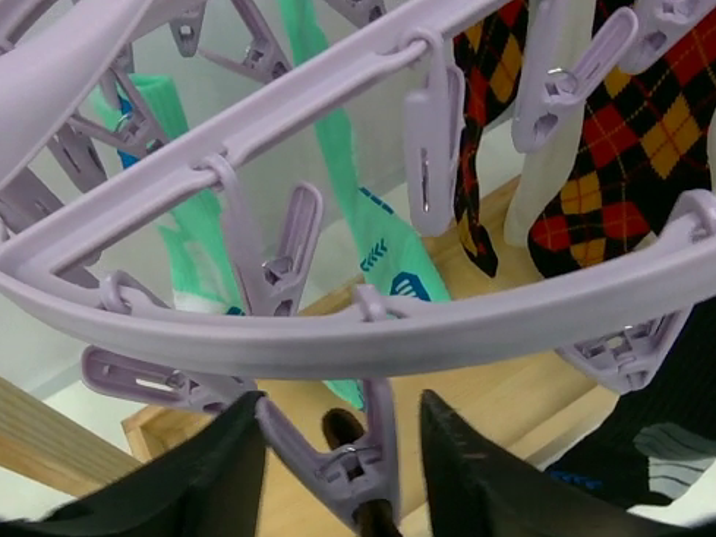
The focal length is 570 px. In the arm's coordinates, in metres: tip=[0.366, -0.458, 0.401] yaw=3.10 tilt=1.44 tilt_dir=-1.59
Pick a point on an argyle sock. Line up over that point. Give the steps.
Argyle sock: pixel (642, 155)
Spot straight below the gripper: (339, 405)
Offset right in the image ≈ 0.171 m
Offset up in the image ≈ 0.235 m
Image right, in the arm's axes = (cos(yaw), sin(yaw)) = (cos(3.10), sin(3.10)) = (-0.999, 0.042)
Image up, in the arm's axes = (-sin(yaw), cos(yaw)) = (-0.042, -0.999)
Move = offset right · image right + offset up · image up = 0.171 · (-0.999, 0.042) + 0.235 · (-0.042, -0.999) = (-0.181, -0.228) m
New position = tip + move = (0.366, -0.458) + (-0.181, -0.228) = (0.185, -0.686) m
Length of the move = √((-0.181)² + (-0.228)²) = 0.291 m
Already lined up (within 0.02 m)? 0.291 ≥ 0.02, so no
